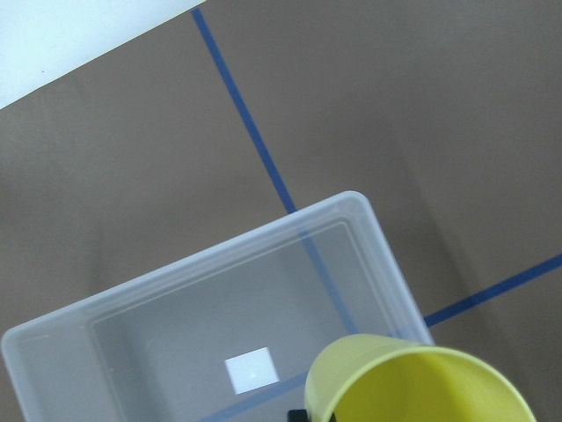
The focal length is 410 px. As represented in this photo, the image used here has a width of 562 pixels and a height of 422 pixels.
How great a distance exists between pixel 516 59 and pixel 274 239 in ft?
0.972

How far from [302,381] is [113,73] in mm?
377

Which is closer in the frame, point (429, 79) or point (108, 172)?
point (429, 79)

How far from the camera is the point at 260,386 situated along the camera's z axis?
40.0cm

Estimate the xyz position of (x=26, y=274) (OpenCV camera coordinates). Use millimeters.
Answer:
(-273, 68, 438)

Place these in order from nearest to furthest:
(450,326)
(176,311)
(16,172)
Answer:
(450,326), (176,311), (16,172)

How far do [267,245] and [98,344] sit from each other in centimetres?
20.3

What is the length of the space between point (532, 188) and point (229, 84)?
0.317 m

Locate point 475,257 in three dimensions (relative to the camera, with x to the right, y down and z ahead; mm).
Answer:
(186, 45, 390)

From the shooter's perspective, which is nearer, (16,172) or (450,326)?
(450,326)

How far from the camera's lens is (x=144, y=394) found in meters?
0.412

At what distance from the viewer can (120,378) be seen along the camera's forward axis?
1.365 feet

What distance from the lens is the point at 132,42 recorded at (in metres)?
0.445

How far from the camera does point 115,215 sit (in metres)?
0.433

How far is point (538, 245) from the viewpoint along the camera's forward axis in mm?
385

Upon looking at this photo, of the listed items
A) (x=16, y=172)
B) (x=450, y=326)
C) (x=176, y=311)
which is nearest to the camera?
(x=450, y=326)

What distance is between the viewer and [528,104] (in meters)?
0.396

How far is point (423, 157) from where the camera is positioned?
0.403 meters

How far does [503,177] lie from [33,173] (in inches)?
19.18

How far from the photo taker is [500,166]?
39.4 cm

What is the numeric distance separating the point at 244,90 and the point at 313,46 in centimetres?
8.5

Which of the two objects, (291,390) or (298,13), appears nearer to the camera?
(291,390)

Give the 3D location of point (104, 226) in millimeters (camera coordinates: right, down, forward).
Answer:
(-187, 17, 433)
